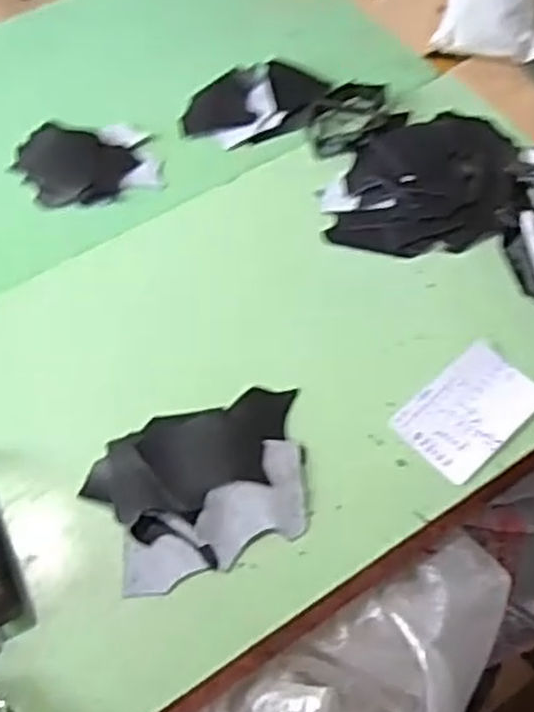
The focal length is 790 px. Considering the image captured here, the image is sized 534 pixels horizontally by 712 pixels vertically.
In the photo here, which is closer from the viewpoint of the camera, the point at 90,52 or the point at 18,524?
the point at 18,524

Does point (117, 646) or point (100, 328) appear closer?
point (117, 646)

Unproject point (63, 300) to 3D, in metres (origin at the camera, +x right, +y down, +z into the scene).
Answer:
(-0.244, -0.068, 0.952)

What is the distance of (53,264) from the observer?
1.008m

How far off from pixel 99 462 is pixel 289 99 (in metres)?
0.590

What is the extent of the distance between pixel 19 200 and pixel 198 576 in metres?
0.565

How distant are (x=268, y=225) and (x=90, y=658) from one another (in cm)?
54.9

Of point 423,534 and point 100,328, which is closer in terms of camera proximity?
point 423,534

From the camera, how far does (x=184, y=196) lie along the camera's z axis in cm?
104.7

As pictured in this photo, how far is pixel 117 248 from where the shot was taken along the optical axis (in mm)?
1009

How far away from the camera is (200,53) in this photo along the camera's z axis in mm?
1198

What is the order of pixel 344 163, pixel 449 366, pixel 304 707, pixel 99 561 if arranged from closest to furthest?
1. pixel 304 707
2. pixel 99 561
3. pixel 449 366
4. pixel 344 163

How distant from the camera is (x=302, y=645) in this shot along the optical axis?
2.532 ft

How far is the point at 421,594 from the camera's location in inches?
30.81

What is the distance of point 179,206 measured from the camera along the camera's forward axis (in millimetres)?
1040

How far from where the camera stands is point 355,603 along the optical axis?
789mm

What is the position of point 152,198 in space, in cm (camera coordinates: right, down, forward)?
(-15.1, -21.0, 104.5)

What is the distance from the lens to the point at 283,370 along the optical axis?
0.903m

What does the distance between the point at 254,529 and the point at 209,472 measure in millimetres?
74

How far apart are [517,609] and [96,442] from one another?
507 mm

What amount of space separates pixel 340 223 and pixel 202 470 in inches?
14.76

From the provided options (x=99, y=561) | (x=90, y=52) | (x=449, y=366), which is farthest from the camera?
(x=90, y=52)

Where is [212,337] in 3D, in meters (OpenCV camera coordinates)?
(-0.066, -0.024, 0.972)
